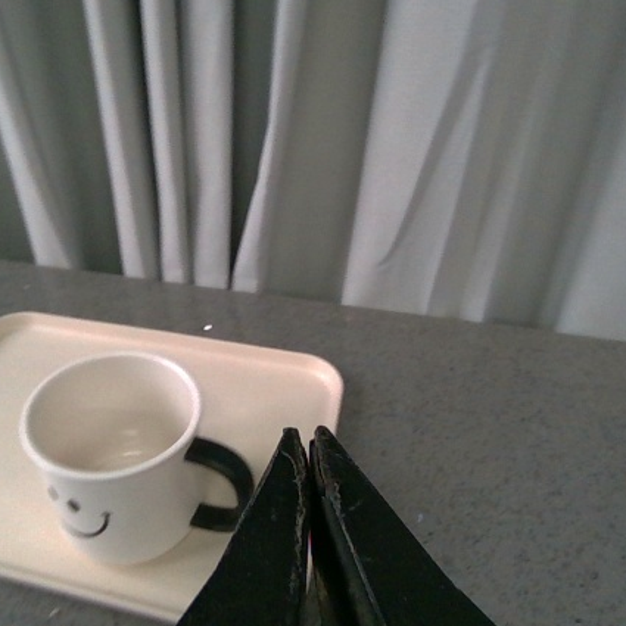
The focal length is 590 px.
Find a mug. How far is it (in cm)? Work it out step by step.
Position in the image: (109, 424)
Edge pixels: (86, 359), (177, 542)
Size in the image = √((177 - 86)² + (542 - 359)²) = 204 px
True size ≈ 11.6 cm
Distance = focal length × true size / size in the image = 590 × 11.6 / 204 = 33.5 cm
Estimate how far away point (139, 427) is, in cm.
36.9
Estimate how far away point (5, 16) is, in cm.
46.7
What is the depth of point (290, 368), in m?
0.47
